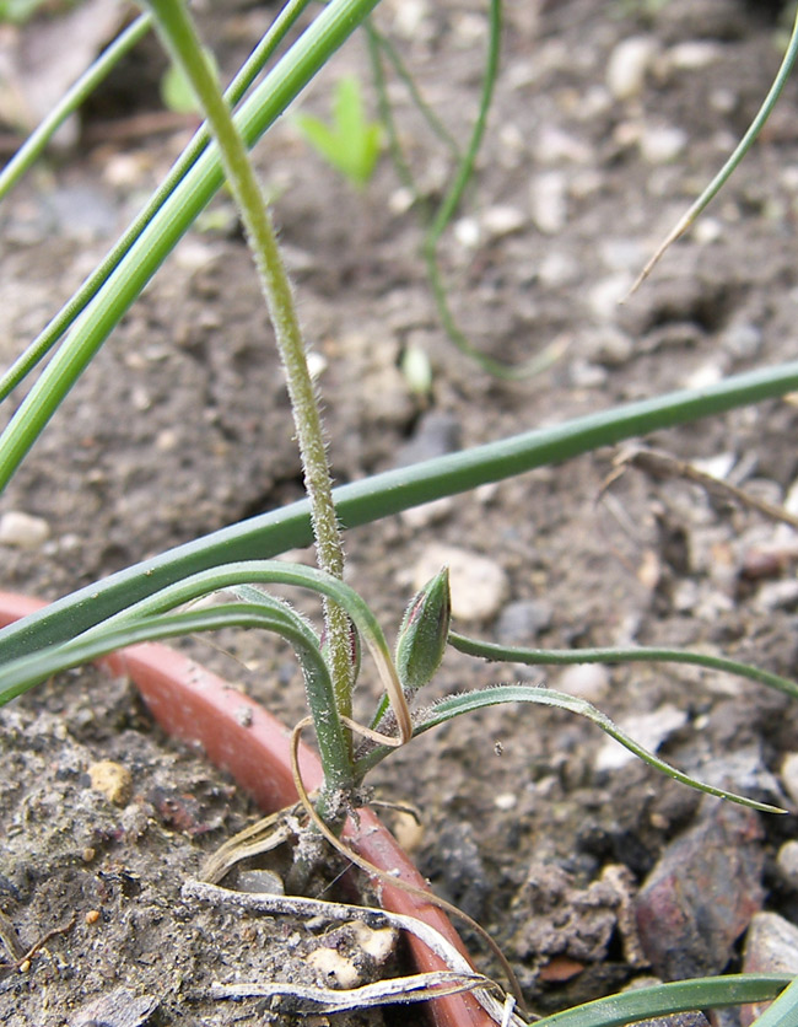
Query: Let me know the length of the green bract. (in mm) A rough figure will do. Spell it out.
Result: Sixteen millimetres
Query: what is distance between the green seedling @ (346,134) and the narrow green leaf @ (560,703)
(in mm) A rough figure will do. Spell it out.
Result: Two hundred thirteen millimetres
Query: Give the true size of the green seedling @ (346,134) along its longest axis. (in mm) A rough figure will do. Spell it out.
Result: Twenty-seven millimetres
